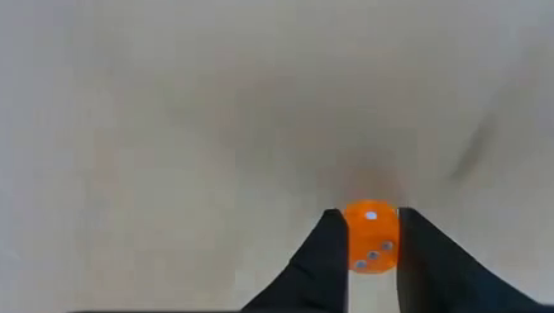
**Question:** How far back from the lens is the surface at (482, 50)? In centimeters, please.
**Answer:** 12.4 cm

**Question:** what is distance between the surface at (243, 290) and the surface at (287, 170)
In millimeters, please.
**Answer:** 60 mm

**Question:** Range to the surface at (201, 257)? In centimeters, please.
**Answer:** 17.1 cm

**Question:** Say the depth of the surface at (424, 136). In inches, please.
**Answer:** 5.4 in

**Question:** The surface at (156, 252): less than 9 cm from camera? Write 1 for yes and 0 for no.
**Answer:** 0

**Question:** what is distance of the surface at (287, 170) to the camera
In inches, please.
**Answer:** 5.9 in

